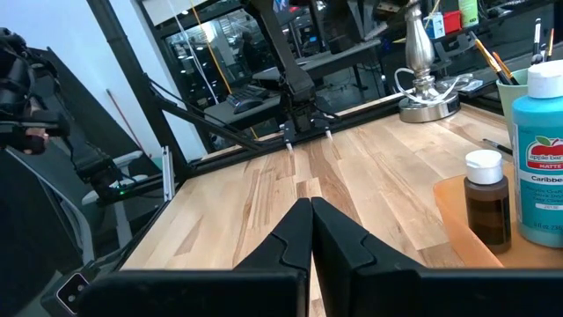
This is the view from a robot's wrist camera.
What vertical correction in the tool frame aligns the tool tip with the green cup seen at <511, 92>? Answer: Up by 0.3 in
Where along the depth axis is the tall teal bottle seen at <537, 108>, counting from the camera? Answer: 8.6 in
Along the gripper's forward direction, how far do the fingertips have left to the brown bottle seen at <486, 181>? Answer: 5.1 in
